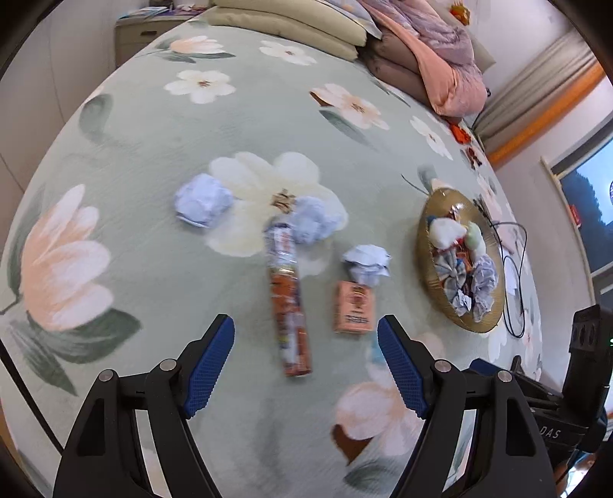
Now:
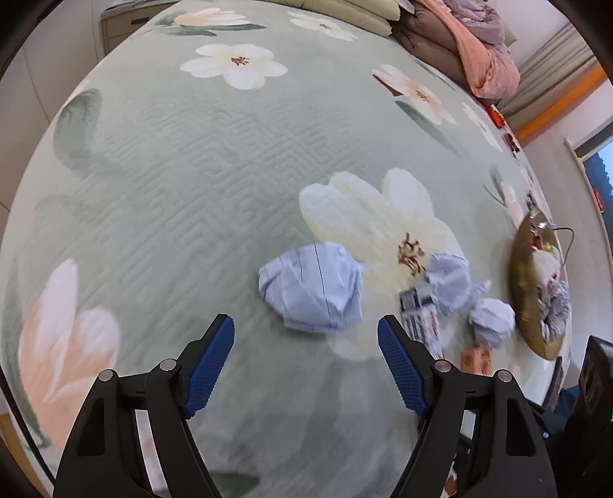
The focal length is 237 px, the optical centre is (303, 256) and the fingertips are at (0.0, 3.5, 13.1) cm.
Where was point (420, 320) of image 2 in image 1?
[274, 235]
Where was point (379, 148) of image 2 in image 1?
[284, 139]
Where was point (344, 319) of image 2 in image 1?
[212, 219]
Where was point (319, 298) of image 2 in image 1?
[197, 201]
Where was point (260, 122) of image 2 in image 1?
[202, 123]
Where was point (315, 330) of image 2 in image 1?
[195, 225]
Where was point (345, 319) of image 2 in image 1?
[214, 220]
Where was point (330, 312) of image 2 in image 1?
[203, 212]
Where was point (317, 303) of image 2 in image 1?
[196, 204]
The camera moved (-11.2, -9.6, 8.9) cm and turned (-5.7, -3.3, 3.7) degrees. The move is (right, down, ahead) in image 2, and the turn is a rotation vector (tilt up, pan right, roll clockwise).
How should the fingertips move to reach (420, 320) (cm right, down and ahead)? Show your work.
Same point in image 1: (274, 235)
Lens distortion: too large to triangulate
Estimated depth ~ 16.6 cm
Right of the camera ~ 9.3 cm
Down from the camera ~ 5.1 cm
Offset = (right, down, depth) - fingertips = (9.3, 5.1, 16.6) - (0.0, 3.5, 13.1) = (9.3, 1.6, 3.5) cm
Between the fingers? no
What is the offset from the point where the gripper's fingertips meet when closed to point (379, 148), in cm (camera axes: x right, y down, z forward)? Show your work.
Same point in image 1: (284, 139)
Lens distortion: too large to triangulate
Estimated depth ~ 23.8 cm
Right of the camera ~ 8.6 cm
Down from the camera ~ -12.3 cm
Offset = (right, down, depth) - fingertips = (8.6, -12.3, 23.8) - (0.0, 3.5, 13.1) = (8.6, -15.8, 10.7) cm
Between the fingers? no
